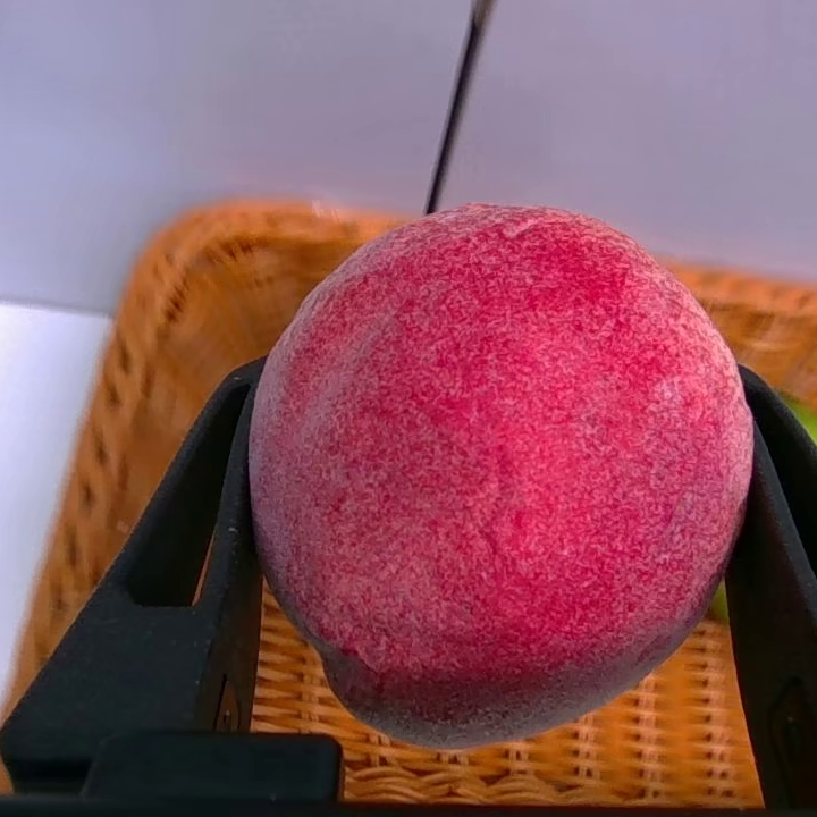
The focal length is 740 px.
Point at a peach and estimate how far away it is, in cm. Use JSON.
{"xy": [499, 421], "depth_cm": 8.6}
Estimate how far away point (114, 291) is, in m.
0.290
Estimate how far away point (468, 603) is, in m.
0.084
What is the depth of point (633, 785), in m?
0.240
